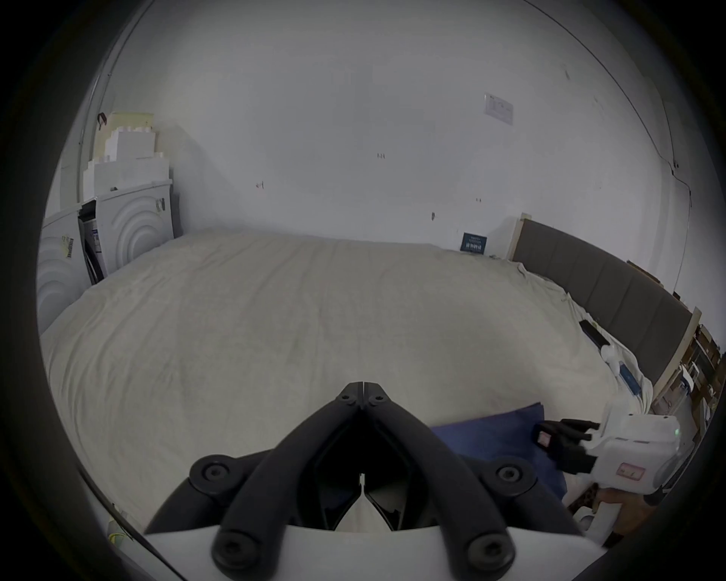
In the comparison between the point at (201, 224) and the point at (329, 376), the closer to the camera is the point at (329, 376).
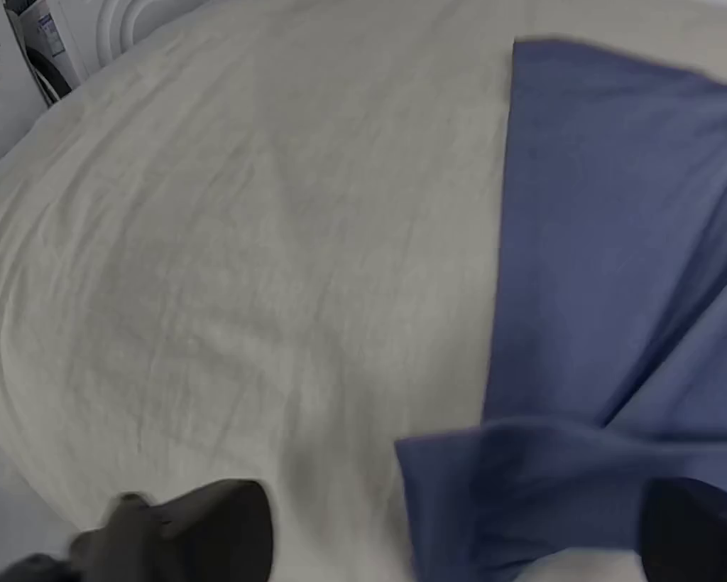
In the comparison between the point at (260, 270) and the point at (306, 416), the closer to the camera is the point at (306, 416).
